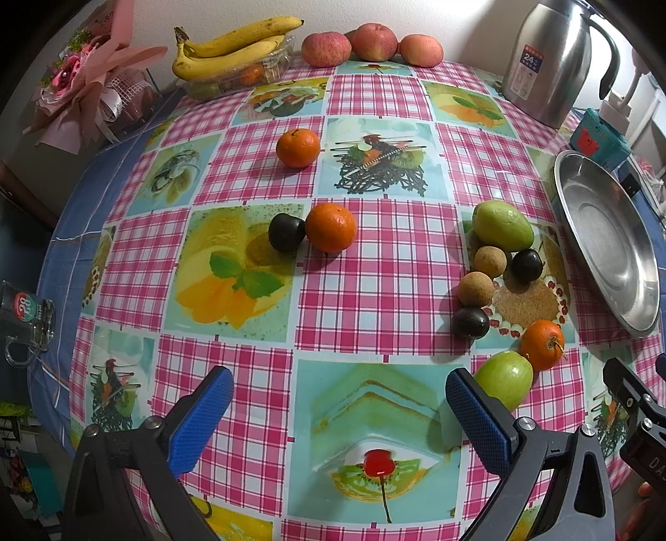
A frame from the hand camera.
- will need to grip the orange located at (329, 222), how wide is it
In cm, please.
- 3.4 cm
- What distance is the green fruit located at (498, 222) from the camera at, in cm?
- 15.3 cm
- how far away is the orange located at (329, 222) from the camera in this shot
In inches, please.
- 6.4 in
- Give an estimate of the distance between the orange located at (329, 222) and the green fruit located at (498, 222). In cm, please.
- 12.2 cm
